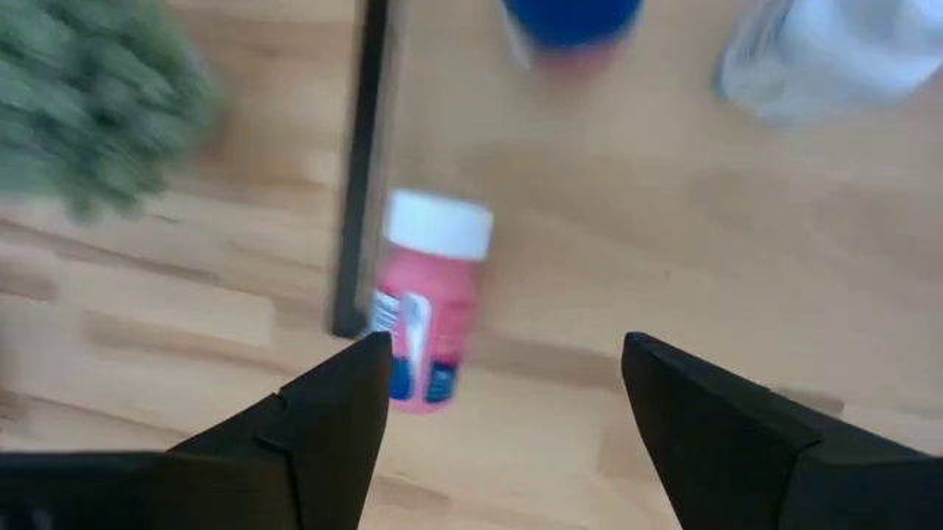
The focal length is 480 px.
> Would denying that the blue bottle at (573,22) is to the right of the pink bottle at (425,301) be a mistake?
yes
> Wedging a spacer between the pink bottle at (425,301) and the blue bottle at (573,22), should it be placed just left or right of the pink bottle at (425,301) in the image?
right
